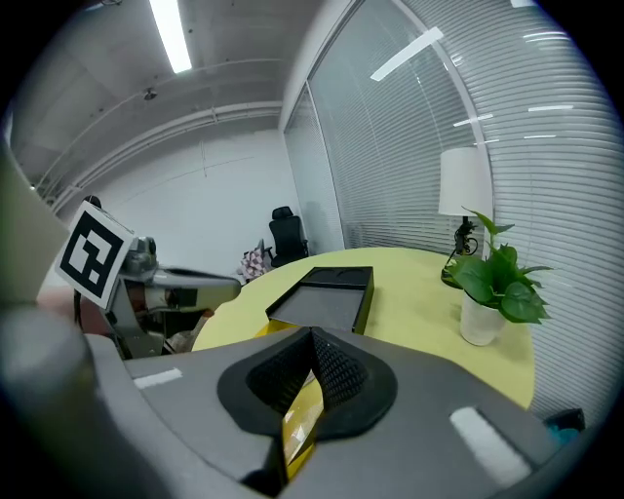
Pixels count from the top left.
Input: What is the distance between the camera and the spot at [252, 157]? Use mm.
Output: Approx. 2058mm.
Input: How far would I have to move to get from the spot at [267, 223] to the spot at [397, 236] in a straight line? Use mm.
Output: Approx. 1989mm.
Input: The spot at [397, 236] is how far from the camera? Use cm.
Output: Approx. 82.6cm.
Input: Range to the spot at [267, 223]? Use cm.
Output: Approx. 233.2cm.
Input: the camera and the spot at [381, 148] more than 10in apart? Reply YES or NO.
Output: YES.
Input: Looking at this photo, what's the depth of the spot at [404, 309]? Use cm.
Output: Approx. 32.0cm.
